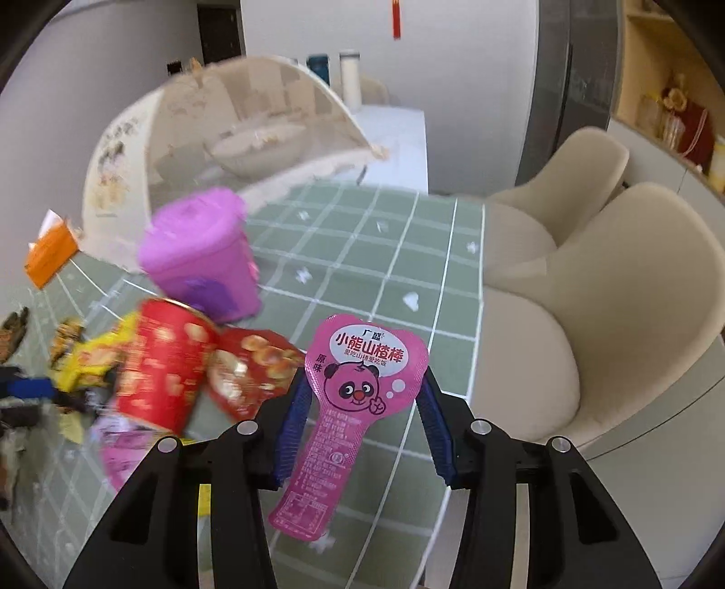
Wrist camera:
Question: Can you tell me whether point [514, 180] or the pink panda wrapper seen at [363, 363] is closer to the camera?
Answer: pink panda wrapper seen at [363, 363]

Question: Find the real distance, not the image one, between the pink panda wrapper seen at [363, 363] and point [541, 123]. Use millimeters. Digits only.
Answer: 1685

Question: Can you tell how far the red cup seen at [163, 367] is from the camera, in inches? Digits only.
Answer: 5.5

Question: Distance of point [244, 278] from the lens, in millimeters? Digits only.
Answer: 195

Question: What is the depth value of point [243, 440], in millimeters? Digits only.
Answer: 70

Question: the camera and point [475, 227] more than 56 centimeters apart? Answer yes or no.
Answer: No

